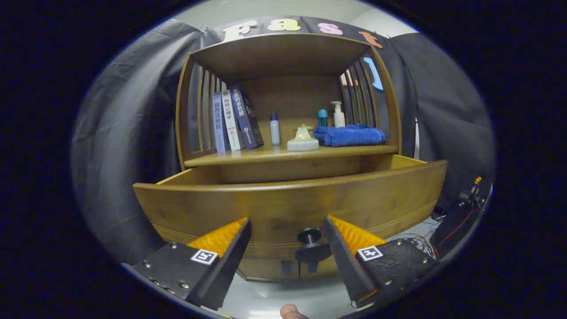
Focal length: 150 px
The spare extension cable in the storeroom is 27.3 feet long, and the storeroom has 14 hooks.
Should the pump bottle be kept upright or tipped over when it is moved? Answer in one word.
Upright

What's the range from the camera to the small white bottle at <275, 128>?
around 52.5cm

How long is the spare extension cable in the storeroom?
27.3 feet

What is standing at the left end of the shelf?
It is a row of books.

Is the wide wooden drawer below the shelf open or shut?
It is open.

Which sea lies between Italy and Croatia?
The Adriatic Sea lies between Italy and Croatia.

